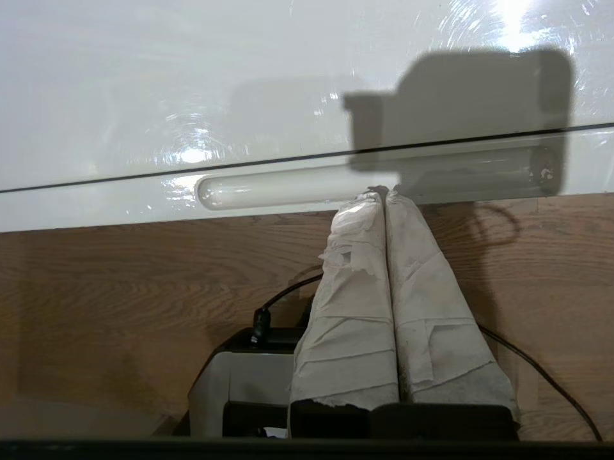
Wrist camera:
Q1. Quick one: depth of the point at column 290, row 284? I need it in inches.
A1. about 34.9 in

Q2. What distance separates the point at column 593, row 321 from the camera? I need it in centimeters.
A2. about 66.8 cm

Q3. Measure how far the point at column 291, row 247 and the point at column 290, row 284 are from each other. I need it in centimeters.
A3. about 8.3 cm

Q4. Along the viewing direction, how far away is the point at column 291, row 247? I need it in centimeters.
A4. about 86.1 cm

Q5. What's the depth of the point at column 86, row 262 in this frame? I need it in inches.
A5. about 43.1 in

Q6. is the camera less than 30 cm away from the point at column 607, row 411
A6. nope

